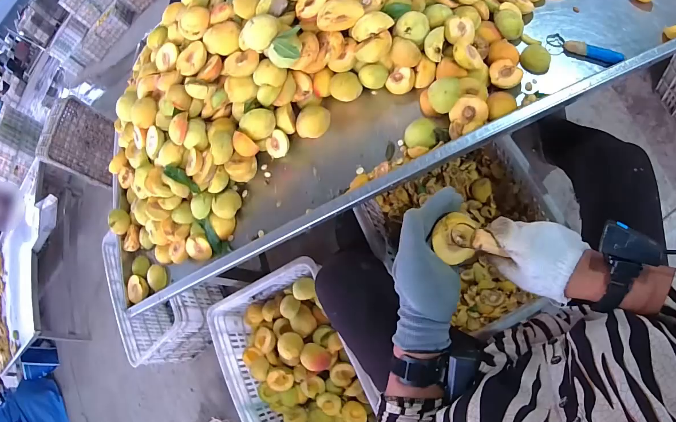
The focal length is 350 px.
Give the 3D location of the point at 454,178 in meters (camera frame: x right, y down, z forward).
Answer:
(0.272, -0.076, 0.791)

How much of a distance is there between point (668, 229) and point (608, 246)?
698mm

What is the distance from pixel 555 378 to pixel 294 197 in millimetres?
514

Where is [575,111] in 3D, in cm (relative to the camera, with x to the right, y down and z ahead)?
(66.4, -28.3, 80.2)

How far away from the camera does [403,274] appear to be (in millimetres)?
373

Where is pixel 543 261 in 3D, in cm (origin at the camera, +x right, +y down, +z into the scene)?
(20.8, 5.6, 31.4)

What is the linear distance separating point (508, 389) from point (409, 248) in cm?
18.9

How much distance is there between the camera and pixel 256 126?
0.629 metres

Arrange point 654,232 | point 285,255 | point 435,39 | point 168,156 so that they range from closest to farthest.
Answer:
point 654,232
point 435,39
point 168,156
point 285,255

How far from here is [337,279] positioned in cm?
53.3

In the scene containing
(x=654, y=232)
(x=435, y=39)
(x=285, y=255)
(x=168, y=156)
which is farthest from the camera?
(x=285, y=255)

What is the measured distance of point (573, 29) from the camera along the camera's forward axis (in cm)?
49.2

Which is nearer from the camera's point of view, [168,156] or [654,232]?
[654,232]

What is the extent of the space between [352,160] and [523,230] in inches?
13.77

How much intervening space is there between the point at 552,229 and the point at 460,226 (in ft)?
0.357

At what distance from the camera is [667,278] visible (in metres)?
0.237

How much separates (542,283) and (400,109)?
0.407 metres

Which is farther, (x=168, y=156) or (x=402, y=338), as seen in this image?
(x=168, y=156)

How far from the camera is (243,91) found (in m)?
0.617

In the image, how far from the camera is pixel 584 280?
293 mm

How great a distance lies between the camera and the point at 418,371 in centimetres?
35.3

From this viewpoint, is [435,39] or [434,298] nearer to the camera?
[434,298]

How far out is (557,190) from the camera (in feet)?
2.581
